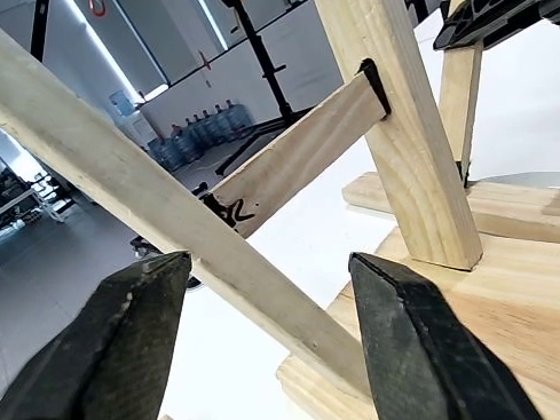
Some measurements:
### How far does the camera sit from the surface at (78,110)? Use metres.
Roughly 0.103m

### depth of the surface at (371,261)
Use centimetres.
Roughly 9.1cm

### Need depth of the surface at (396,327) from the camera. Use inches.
Roughly 2.6in

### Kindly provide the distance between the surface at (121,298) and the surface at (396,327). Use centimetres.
Roughly 5.4cm

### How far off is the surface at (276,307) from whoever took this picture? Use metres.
Roughly 0.132m

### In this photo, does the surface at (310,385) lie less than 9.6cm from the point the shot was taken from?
No

